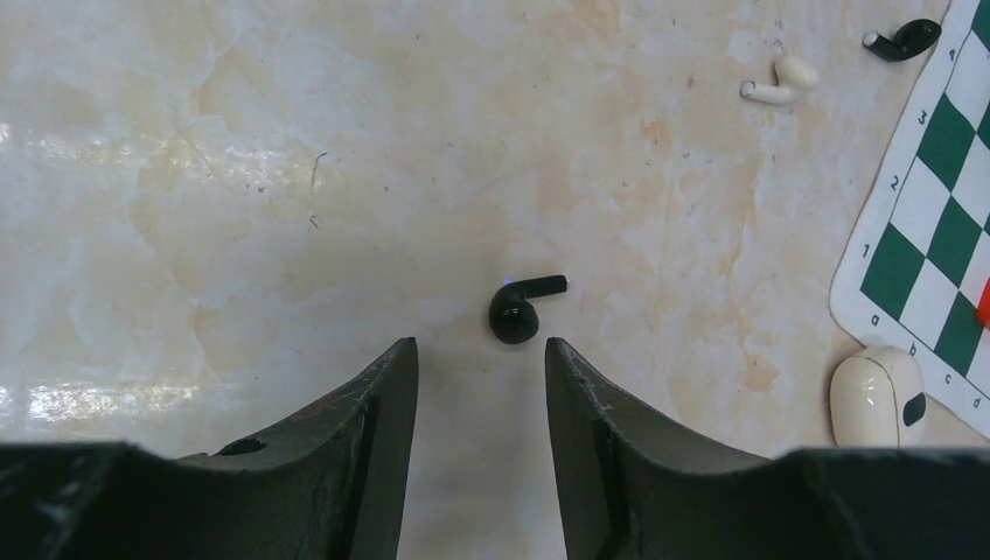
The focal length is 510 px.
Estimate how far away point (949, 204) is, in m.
0.258
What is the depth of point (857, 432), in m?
0.220
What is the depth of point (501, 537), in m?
0.172
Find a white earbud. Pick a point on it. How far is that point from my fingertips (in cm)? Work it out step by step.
Where the fingertips would meet: pixel (481, 353), depth ≈ 14.9 cm
White earbud: pixel (795, 72), depth ≈ 19.5 cm
Forward = object depth − fingertip depth = 19.5 − 14.9 = 4.6 cm
Right of the fingertips ≈ 12.1 cm
Down from the fingertips ≈ -10.3 cm
Total distance = √(forward² + right² + down²) = √(4.6² + 12.1² + (-10.3)²) = 16.5 cm
